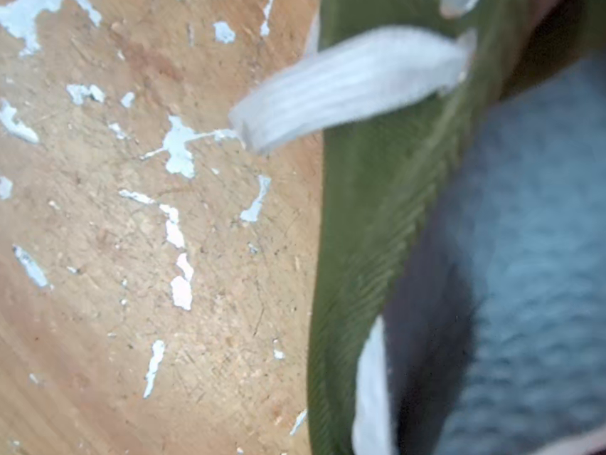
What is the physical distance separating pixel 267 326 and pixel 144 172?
0.191ft

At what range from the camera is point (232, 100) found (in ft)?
0.49

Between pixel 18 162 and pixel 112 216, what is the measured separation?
1.18 inches

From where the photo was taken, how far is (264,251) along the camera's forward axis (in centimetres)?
15.7

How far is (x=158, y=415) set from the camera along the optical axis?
0.17 m

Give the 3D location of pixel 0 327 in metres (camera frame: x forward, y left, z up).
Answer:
(0.173, 0.092, -0.029)

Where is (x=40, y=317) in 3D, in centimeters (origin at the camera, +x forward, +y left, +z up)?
(17.1, 8.0, -2.6)

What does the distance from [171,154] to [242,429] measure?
8.7 centimetres

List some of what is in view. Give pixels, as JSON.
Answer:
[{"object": "olive-green shoe", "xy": [393, 212]}, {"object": "grey-blue insole", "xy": [578, 273]}]

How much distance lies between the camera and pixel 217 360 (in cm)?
16.6

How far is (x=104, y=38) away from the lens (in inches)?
5.99

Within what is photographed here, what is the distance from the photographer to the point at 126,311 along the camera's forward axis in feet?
0.55

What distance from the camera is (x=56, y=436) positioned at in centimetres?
17.8

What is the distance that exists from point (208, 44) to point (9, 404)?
126mm

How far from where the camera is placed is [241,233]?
0.516 feet
